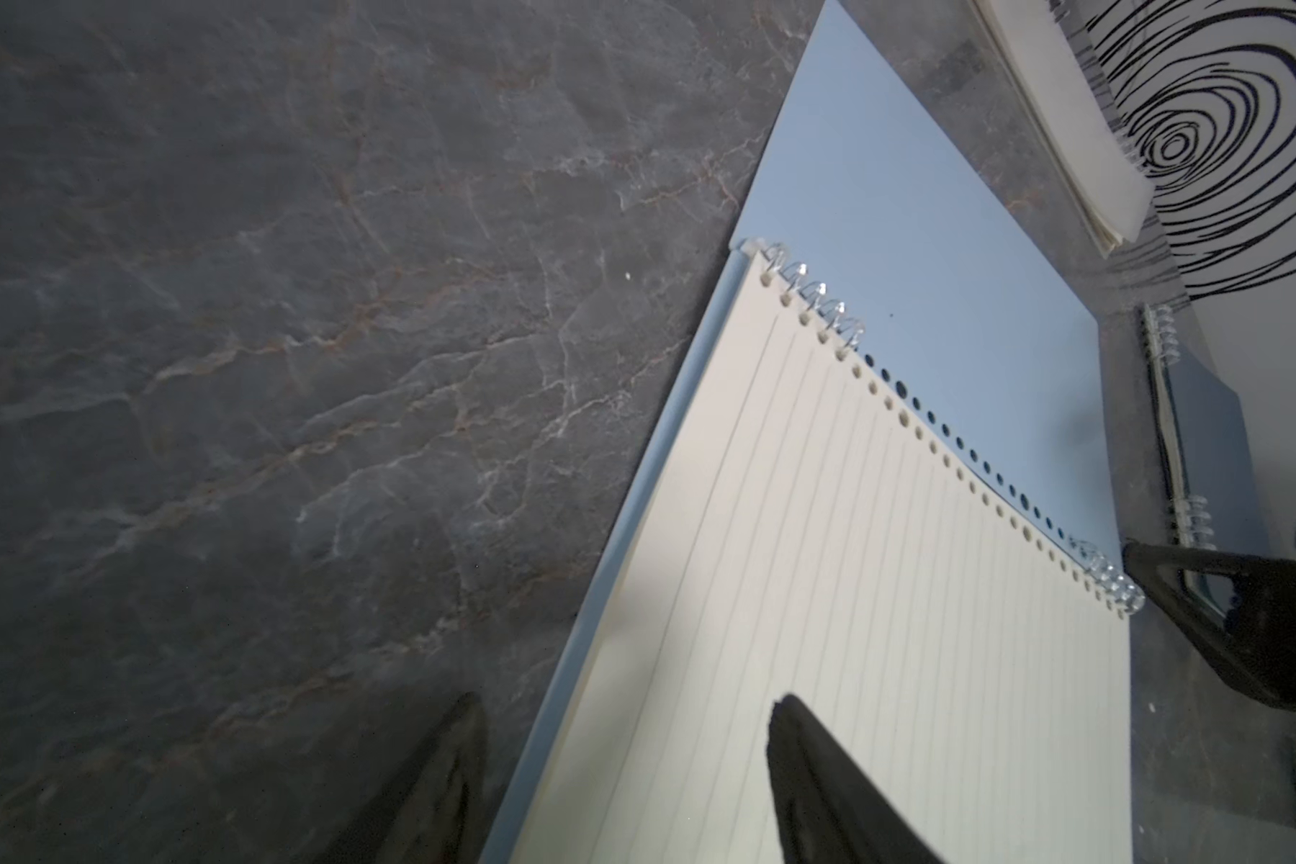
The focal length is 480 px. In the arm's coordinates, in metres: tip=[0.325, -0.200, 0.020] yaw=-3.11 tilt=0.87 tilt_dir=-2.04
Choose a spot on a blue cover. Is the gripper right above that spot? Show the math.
Blue cover: pixel (877, 205)
Going straight down, the gripper lands at: (593, 692)
Error right in the image ≈ 0.134 m
Error up in the image ≈ 0.172 m
Image right, in the arm's axes = (cos(yaw), sin(yaw)) = (cos(-3.11), sin(-3.11)) = (-1.000, -0.032)
Image up, in the arm's axes = (-sin(yaw), cos(yaw)) = (0.032, -1.000)
Move = error right × image right + error up × image up = 0.134 × (-1.000, -0.032) + 0.172 × (0.032, -1.000) = (-0.128, -0.176) m
New position = tip + move = (0.325, -0.200) + (-0.128, -0.176) = (0.197, -0.376) m
Distance to move = √((-0.128)² + (-0.176)²) = 0.218 m
Lined up (within 0.02 m)? 0.218 ≥ 0.02, so no
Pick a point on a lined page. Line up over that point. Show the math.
Lined page: pixel (834, 571)
Going straight down, the gripper lands at: (593, 692)
Error right in the image ≈ 0.080 m
Error up in the image ≈ 0.024 m
Image right, in the arm's axes = (cos(yaw), sin(yaw)) = (cos(-3.11), sin(-3.11)) = (-1.000, -0.032)
Image up, in the arm's axes = (-sin(yaw), cos(yaw)) = (0.032, -1.000)
Move = error right × image right + error up × image up = 0.080 × (-1.000, -0.032) + 0.024 × (0.032, -1.000) = (-0.079, -0.027) m
New position = tip + move = (0.325, -0.200) + (-0.079, -0.027) = (0.246, -0.227) m
Distance to move = √((-0.079)² + (-0.027)²) = 0.083 m
Lined up already (within 0.02 m)? 0.083 ≥ 0.02, so no
